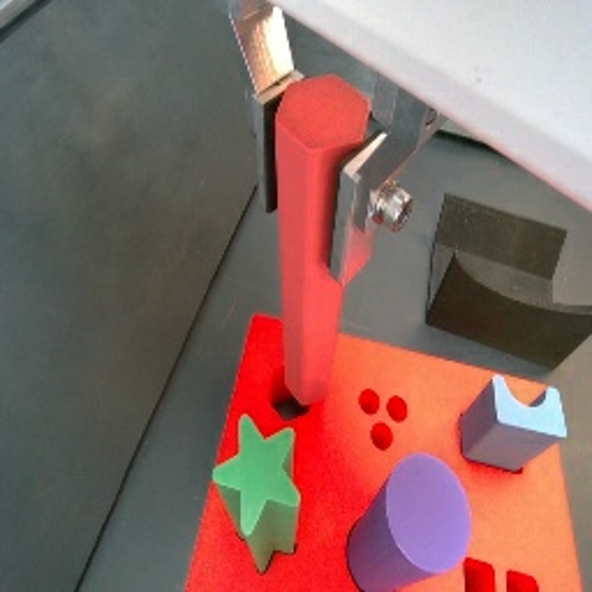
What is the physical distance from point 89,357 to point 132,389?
39 mm

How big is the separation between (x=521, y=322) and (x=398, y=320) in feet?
0.334

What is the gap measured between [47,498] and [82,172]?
0.179 m

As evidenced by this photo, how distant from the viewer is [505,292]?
29.6 centimetres

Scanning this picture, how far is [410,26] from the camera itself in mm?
70

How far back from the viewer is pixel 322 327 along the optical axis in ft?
0.612

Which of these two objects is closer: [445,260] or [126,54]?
[126,54]

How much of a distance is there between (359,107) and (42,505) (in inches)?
10.48

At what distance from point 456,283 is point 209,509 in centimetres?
23.4

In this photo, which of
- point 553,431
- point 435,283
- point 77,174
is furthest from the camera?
point 435,283

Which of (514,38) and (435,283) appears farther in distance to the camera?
(435,283)

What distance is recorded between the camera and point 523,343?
0.321m

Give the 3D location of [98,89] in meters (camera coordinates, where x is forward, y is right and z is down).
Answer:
(0.297, -0.158, -0.130)

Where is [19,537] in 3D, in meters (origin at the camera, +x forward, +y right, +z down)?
(0.226, -0.170, 0.113)

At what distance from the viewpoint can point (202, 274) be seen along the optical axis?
350mm

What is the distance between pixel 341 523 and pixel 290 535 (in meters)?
0.059

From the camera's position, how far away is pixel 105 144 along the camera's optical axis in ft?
0.972

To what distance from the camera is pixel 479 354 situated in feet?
1.097

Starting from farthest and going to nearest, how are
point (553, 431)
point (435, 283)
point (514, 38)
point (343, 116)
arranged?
point (435, 283)
point (553, 431)
point (343, 116)
point (514, 38)

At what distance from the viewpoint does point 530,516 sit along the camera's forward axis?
22.8cm

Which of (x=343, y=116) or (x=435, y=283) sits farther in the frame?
(x=435, y=283)

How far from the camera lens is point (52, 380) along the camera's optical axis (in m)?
0.249

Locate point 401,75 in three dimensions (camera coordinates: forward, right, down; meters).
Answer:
(0.074, 0.023, -0.034)
